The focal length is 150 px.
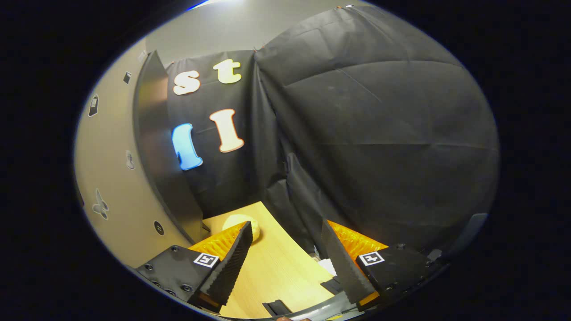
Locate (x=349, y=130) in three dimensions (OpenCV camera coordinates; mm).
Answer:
(247, -147, 503)

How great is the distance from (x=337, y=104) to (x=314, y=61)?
0.914ft

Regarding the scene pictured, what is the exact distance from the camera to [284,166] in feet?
3.264

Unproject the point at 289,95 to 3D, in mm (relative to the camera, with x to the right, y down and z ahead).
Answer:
(18, -409, 673)

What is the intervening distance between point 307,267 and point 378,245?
0.425 metres

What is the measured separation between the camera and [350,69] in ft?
1.309

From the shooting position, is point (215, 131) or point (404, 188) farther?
point (215, 131)

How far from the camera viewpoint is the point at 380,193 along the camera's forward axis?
472mm

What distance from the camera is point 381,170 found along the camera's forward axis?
1.473 feet

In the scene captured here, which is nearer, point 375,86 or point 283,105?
point 375,86

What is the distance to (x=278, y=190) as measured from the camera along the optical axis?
1.016 meters

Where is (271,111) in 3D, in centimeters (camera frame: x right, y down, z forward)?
(-9.6, -39.6, 89.0)

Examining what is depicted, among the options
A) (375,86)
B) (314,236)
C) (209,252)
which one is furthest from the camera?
(314,236)

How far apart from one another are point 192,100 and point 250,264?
1044 mm

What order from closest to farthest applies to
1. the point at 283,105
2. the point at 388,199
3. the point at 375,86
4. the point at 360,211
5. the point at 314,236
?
the point at 375,86 → the point at 388,199 → the point at 360,211 → the point at 283,105 → the point at 314,236

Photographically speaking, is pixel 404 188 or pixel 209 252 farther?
pixel 404 188

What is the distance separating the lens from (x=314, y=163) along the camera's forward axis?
0.734m

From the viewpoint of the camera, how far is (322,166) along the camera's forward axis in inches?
27.20

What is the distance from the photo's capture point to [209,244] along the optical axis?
0.087 metres

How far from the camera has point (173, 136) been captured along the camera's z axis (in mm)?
629

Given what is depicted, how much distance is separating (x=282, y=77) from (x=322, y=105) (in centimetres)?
33.5

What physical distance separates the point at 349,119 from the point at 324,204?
58.2 centimetres

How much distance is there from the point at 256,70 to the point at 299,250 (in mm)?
1268
